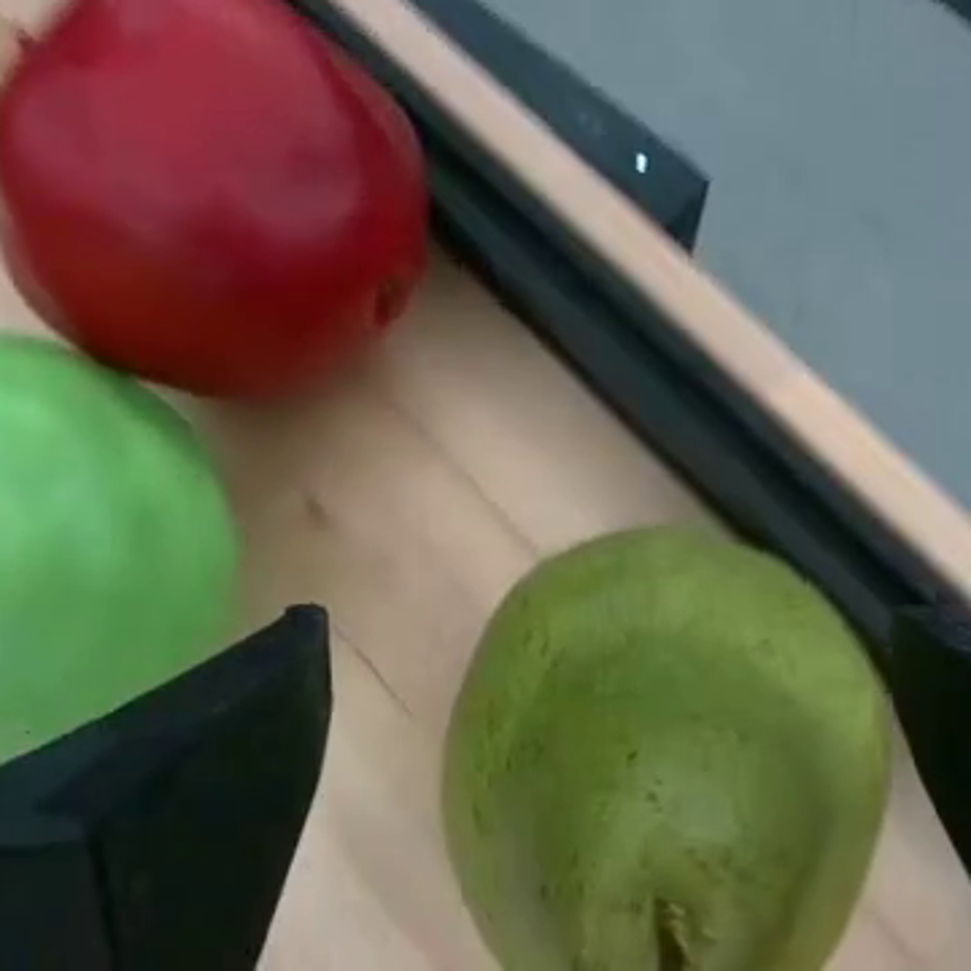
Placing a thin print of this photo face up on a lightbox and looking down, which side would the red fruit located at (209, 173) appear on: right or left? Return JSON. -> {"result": "left"}
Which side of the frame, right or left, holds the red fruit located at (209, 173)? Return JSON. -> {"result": "left"}
